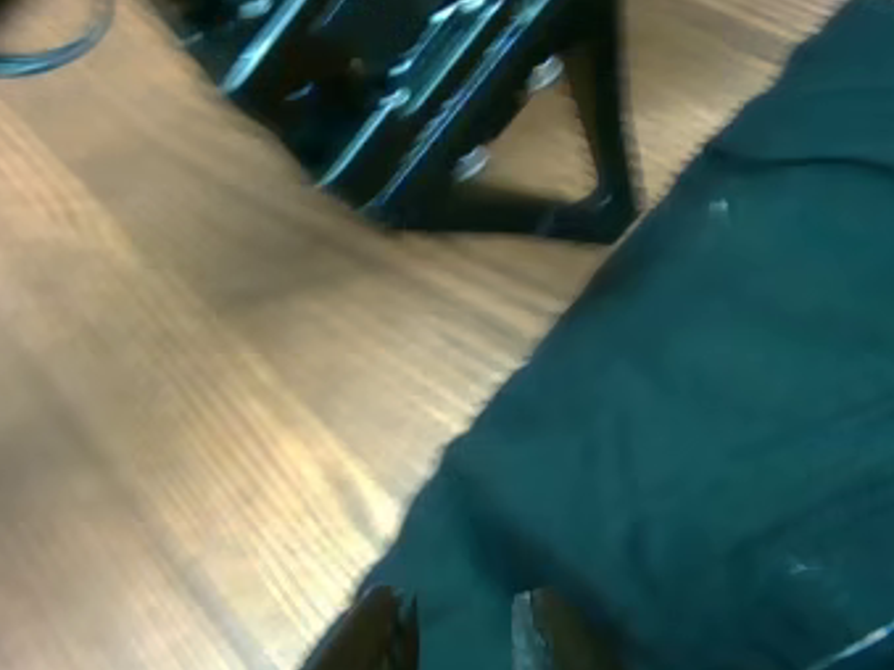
(1) What's the horizontal offset of the cloth at (892, 378) from the tool tip in this view in inches?
Solution: right by 4.8
